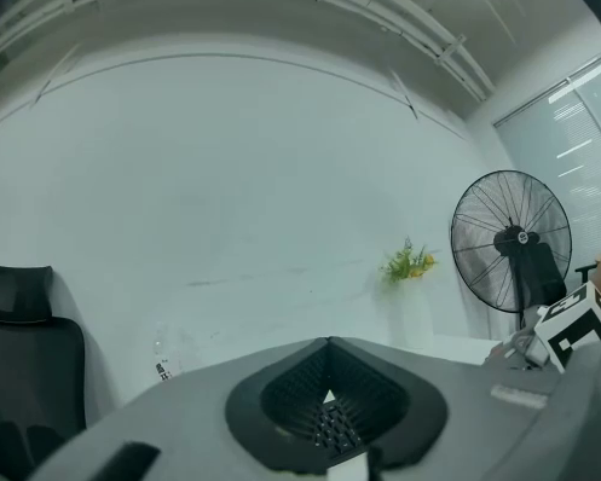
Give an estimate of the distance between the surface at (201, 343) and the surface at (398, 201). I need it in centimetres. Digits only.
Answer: 83.7
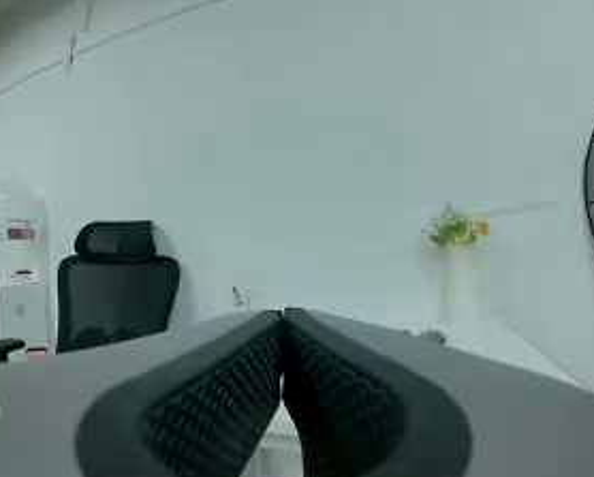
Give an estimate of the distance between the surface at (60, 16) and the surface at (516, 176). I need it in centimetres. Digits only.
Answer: 262.2
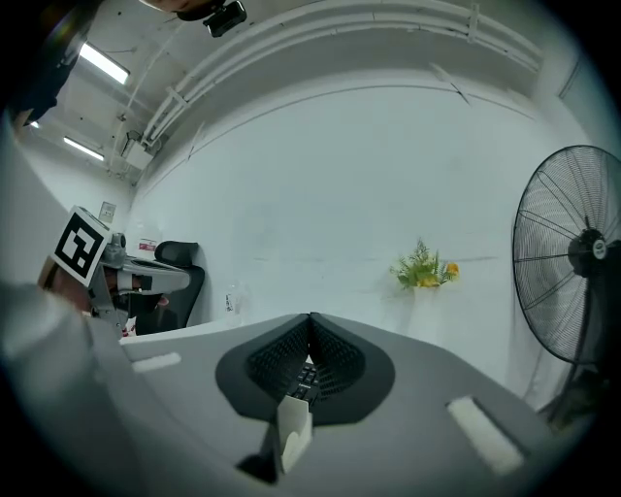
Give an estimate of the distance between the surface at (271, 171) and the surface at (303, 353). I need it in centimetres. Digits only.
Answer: 77.3
